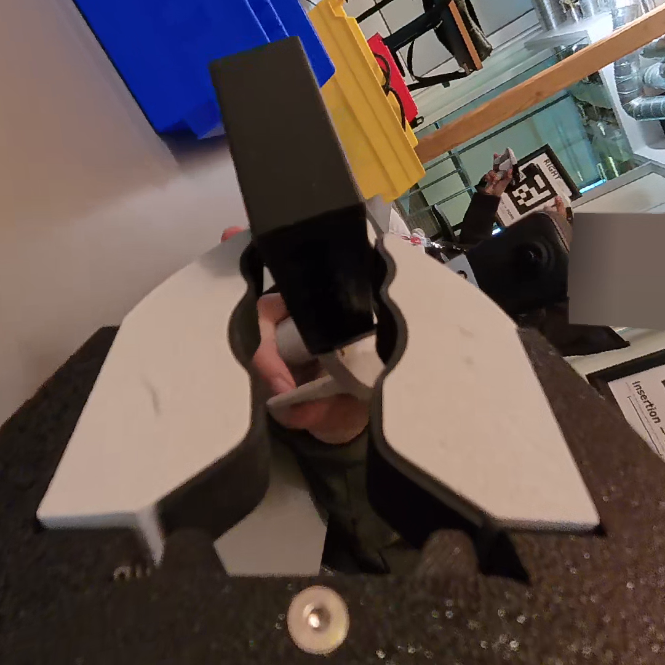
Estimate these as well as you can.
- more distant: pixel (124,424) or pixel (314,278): Pixel (314,278)
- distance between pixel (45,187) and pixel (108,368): 186 mm
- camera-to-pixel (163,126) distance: 320 mm
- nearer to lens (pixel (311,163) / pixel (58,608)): Pixel (58,608)
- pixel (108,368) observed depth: 83 mm
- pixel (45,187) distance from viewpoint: 222 mm
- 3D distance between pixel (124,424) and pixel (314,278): 57 mm
